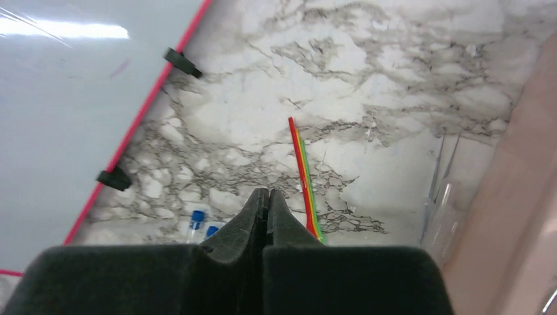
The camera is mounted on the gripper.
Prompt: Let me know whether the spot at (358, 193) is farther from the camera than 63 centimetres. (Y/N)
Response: N

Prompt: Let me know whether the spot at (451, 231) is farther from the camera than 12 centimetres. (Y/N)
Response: Y

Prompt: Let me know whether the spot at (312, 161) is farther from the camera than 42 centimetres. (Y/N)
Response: N

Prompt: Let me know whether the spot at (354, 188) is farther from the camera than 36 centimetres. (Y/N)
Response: N

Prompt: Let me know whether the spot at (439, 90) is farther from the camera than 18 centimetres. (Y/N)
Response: Y

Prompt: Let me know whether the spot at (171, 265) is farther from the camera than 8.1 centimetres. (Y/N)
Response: N

